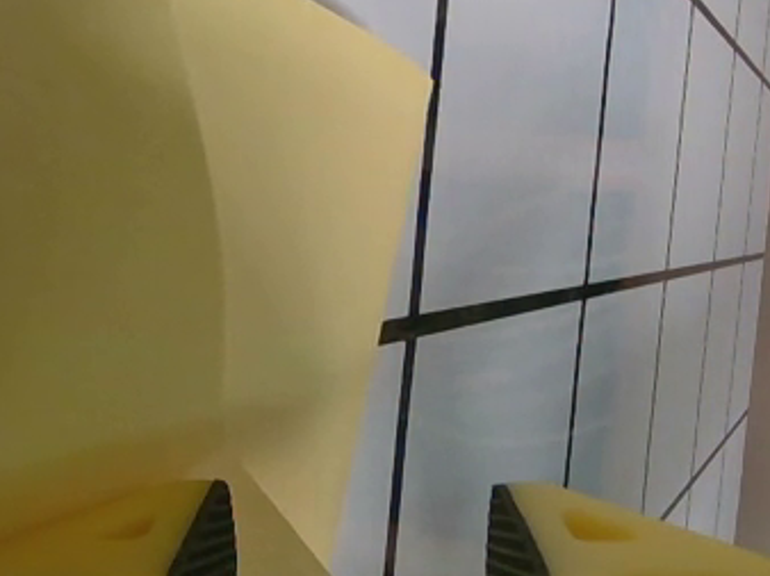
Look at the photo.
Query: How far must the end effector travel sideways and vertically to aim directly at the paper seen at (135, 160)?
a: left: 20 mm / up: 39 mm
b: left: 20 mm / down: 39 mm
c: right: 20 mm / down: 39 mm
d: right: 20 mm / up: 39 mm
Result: a
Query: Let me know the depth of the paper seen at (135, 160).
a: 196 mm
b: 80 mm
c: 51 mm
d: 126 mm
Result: b
